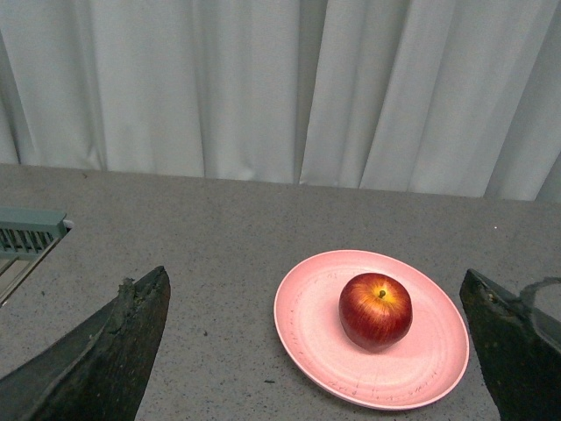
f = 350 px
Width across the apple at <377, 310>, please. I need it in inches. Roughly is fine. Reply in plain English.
The estimated width of the apple at <377, 310> is 3 in.
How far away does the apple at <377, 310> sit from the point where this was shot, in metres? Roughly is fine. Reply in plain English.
The depth of the apple at <377, 310> is 0.36 m.
